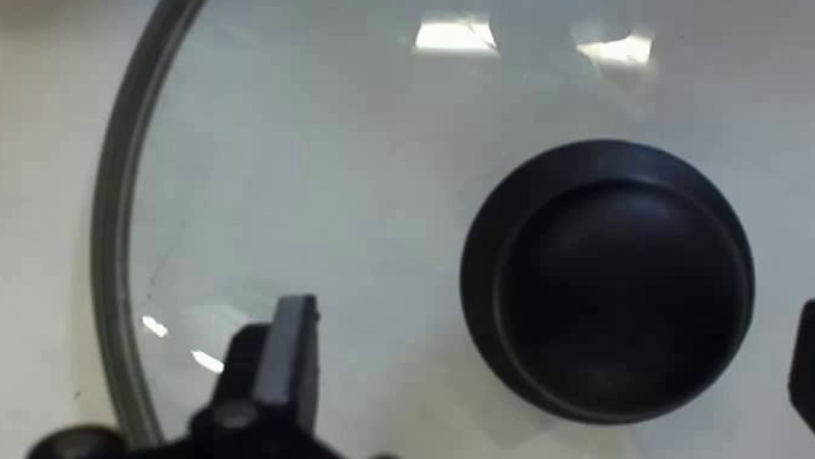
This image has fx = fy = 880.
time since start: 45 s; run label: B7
<question>Measure the width of the knob near [623, 294] from the image. In centimeters, please.</question>
<answer>6.1 cm</answer>
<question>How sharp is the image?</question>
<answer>It is rather soft and a bit blurry overall.</answer>
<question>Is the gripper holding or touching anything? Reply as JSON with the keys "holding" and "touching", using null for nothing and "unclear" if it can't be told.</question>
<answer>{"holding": null, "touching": "unclear"}</answer>
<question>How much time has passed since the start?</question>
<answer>45 s</answer>
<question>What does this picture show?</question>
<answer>A clear round lid with a grey rim and a black knob lies on a pale surface, with parts of a dark gripper at the edges of the view.</answer>
